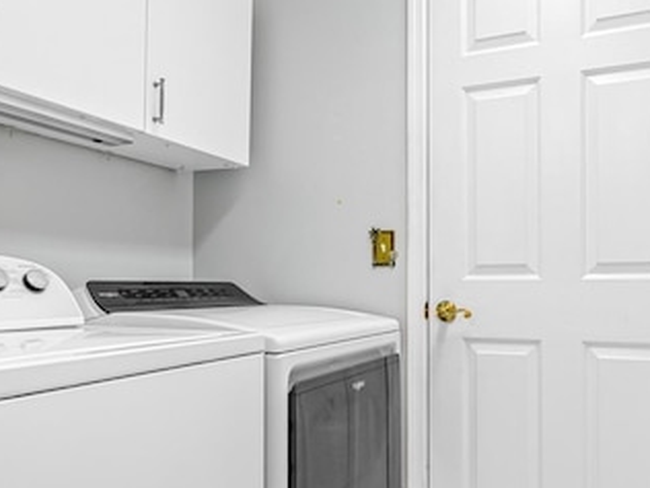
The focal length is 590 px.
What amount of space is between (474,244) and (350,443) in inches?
29.1

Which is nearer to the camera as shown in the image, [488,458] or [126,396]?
[126,396]

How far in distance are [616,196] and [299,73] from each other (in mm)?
1211

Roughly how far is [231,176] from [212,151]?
351mm

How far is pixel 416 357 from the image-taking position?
6.30 feet

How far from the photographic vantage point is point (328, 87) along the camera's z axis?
2.17 metres

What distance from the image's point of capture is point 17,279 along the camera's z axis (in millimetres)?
1484

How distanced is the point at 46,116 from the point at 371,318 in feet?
3.40

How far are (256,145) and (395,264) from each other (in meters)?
0.74

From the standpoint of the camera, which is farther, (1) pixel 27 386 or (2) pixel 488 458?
(2) pixel 488 458

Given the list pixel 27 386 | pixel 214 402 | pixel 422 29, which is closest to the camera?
pixel 27 386

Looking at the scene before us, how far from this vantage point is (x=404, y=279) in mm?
1971

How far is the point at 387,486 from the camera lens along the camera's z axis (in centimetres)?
178

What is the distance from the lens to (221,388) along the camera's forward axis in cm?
118

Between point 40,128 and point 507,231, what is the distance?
139 cm

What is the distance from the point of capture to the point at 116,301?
1.73 m

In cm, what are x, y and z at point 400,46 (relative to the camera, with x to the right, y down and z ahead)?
(27, -67, 202)

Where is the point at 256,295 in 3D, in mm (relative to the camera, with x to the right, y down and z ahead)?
(-249, 200, 2283)

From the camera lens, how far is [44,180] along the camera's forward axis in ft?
6.27

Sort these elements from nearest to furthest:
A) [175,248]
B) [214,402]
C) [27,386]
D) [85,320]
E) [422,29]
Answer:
1. [27,386]
2. [214,402]
3. [85,320]
4. [422,29]
5. [175,248]

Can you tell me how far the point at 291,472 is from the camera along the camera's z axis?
51.7 inches

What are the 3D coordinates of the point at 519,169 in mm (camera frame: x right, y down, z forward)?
(615, -230, 1797)
